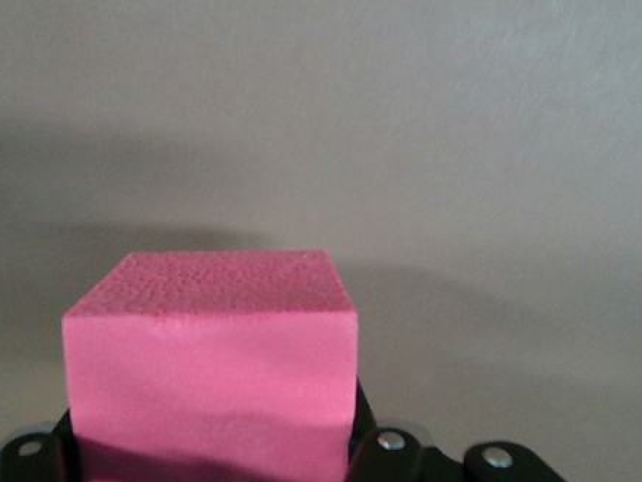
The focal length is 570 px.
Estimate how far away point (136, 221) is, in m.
0.23
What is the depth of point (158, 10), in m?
0.22
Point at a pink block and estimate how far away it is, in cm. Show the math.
Position in the image: (212, 361)
Endpoints: (69, 388), (353, 388)
Size in the image = 353 - 69 = 284 px
Real size ≈ 5.7 cm
Distance from the camera = focal length × real size / size in the image = 570 × 5.7 / 284 = 11.4 cm
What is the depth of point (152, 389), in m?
0.11
